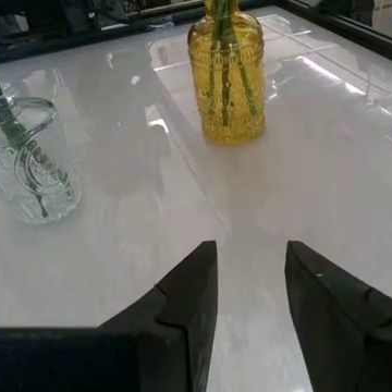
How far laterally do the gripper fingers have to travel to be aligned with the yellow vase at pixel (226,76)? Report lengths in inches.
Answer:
0.2 in left.
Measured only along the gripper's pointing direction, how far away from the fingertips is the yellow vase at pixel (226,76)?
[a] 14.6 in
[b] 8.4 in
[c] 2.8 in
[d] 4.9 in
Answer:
b
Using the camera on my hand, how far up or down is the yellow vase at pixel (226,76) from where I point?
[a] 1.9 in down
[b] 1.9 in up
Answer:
b
